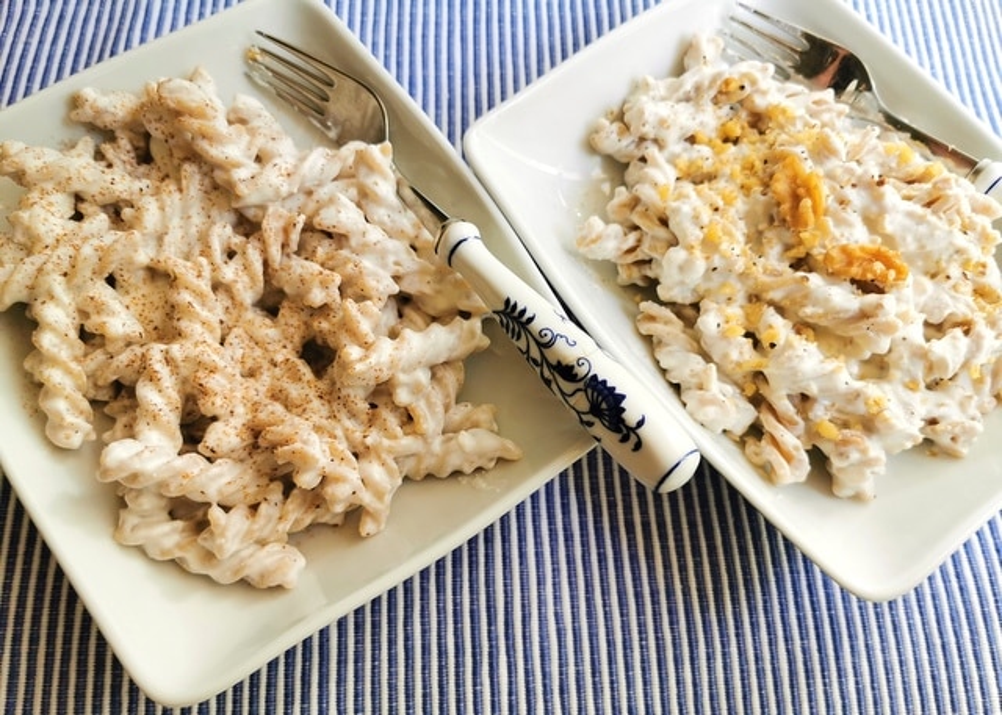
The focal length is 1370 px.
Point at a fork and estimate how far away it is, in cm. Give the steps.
Pixel: (497, 283)
Edge pixels: (259, 30), (684, 481)
Size in the image = √((684 - 259)² + (481 - 30)²) = 620 px
True size ≈ 19.5 cm
Distance = focal length × true size / size in the image = 1370 × 19.5 / 620 = 43.1 cm
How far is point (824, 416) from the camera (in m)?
0.467
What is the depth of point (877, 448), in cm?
46.1
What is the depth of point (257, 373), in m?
0.441
